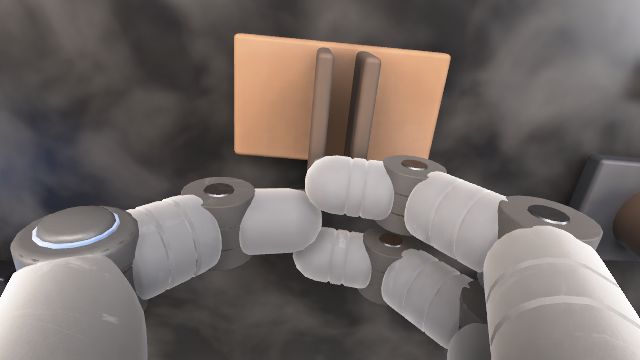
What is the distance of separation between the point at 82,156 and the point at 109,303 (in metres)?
0.129

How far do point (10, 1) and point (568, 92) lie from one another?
0.790 ft

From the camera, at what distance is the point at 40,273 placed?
2.88 inches

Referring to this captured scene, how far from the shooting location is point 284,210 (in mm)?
119

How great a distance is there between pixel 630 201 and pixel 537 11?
0.102 meters

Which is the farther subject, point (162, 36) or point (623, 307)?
point (162, 36)

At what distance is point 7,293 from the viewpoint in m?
0.071

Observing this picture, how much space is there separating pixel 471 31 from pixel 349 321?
0.168m

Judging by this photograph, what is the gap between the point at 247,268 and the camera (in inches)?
7.81

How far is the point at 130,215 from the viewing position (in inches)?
3.85

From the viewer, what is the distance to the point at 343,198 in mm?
116

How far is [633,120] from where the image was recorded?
0.547 feet

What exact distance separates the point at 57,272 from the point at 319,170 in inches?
2.90

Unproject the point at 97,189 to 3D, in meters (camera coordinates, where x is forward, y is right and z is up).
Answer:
(0.178, -0.111, -0.005)

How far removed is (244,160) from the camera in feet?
0.567

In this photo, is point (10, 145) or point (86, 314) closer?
point (86, 314)

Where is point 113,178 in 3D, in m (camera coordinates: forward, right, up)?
(0.176, -0.102, 0.001)

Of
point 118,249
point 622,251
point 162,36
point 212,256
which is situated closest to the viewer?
point 118,249

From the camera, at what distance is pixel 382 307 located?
210 mm

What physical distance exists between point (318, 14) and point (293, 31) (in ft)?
0.041

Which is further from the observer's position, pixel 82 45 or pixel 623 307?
pixel 82 45

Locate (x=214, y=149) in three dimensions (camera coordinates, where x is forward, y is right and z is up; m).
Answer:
(0.170, -0.050, 0.015)

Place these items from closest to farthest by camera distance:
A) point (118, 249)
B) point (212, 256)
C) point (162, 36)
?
point (118, 249) → point (212, 256) → point (162, 36)
